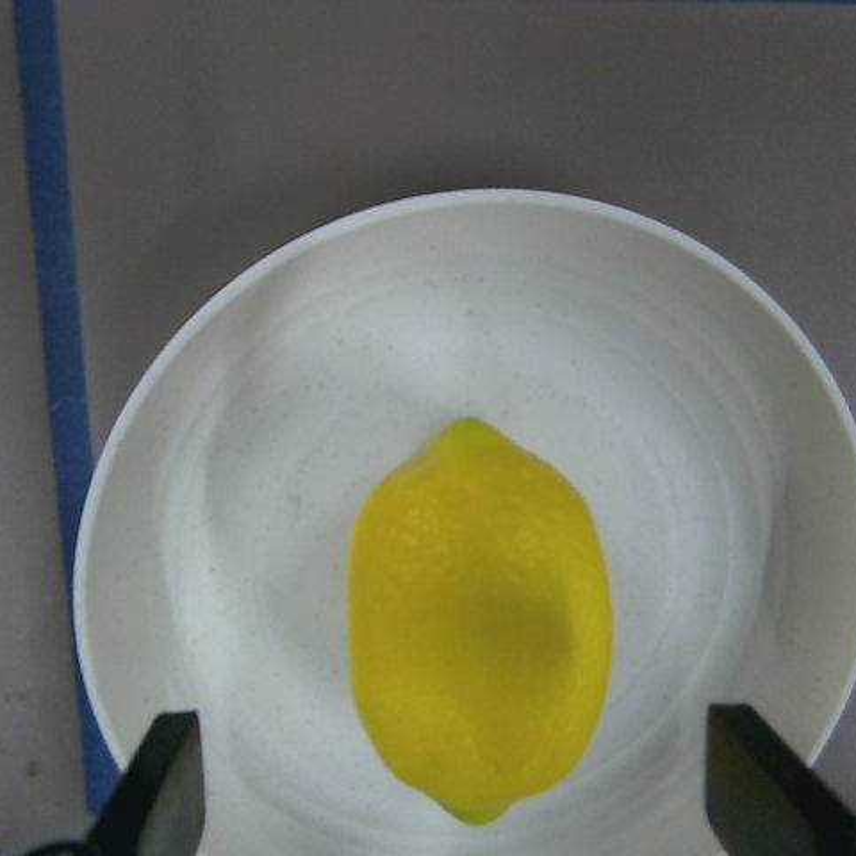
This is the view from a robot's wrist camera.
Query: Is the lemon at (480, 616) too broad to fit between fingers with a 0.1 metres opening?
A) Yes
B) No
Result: B
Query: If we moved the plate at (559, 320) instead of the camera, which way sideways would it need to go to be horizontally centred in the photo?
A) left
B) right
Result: A
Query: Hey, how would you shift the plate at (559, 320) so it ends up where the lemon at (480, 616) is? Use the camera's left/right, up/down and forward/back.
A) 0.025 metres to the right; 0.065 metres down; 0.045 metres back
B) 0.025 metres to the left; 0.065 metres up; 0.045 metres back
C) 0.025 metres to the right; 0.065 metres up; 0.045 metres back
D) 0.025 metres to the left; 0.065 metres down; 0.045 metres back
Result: D
